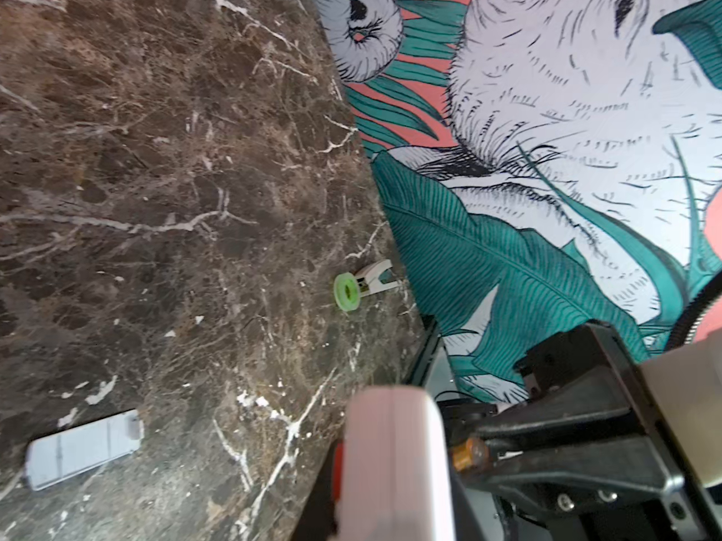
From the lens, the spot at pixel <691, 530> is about 15.1 cm away.
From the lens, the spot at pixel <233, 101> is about 42.6 cm away.
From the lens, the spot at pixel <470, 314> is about 80.9 cm away.
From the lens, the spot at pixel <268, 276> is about 41.9 cm away.
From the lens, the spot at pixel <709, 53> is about 51.6 cm away.
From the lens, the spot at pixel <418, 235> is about 80.0 cm away.
